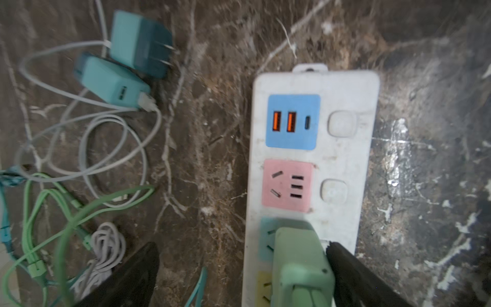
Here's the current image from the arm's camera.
Rejecting the object shown lower in the frame, which of the mint-green plug or the white power strip would be chosen?

the white power strip

Which half of the frame is the worse place to drop a tool that must not touch the white power strip, left or right?

right

